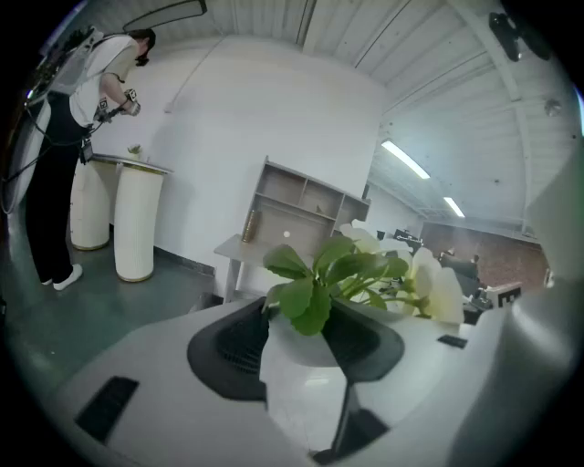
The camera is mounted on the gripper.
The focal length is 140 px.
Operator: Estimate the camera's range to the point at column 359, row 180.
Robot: Approximately 1121 mm.
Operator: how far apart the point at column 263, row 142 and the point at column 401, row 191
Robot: Approximately 4399 mm.
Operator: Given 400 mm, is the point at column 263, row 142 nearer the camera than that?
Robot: No.
